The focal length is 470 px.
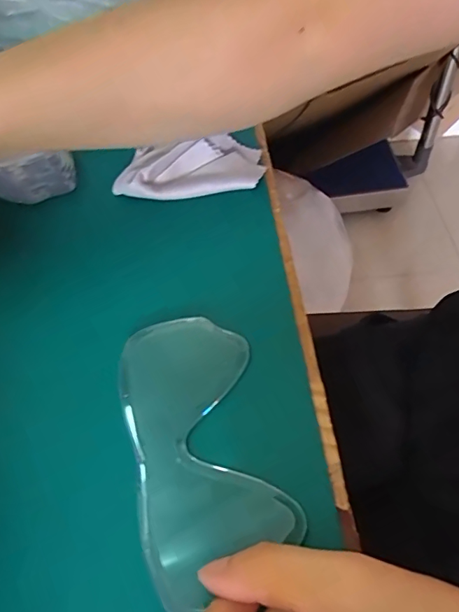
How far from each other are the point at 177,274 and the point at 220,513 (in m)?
0.200

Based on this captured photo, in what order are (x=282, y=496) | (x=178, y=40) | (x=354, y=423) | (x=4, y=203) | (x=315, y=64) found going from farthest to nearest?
(x=354, y=423) > (x=4, y=203) > (x=315, y=64) > (x=178, y=40) > (x=282, y=496)

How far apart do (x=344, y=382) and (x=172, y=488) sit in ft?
0.703

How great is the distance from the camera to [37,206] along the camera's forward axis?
32.1cm

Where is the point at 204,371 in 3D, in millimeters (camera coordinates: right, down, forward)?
(-13, 34, 241)

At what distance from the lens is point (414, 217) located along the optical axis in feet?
4.244

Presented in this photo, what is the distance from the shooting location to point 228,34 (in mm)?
234

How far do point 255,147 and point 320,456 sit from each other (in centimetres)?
22.0

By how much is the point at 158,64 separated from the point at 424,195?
126.0 centimetres

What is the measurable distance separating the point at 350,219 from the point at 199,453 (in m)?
1.140

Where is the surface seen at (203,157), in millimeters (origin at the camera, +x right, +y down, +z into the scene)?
(-18, -101, 323)

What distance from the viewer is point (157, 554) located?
0.623 ft

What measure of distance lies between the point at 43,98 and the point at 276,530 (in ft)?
0.703

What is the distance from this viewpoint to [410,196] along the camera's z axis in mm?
1324

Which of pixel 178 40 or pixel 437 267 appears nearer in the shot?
pixel 178 40

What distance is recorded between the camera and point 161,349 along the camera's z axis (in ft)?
0.819

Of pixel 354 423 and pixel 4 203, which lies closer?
pixel 4 203

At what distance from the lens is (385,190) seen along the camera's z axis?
1.201 metres

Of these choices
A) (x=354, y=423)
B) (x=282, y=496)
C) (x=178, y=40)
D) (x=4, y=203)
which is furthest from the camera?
(x=354, y=423)

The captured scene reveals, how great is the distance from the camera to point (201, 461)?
0.215 metres

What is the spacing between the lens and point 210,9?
9.07 inches

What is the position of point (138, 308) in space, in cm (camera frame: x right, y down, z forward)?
(-7.0, 0.2, 35.7)
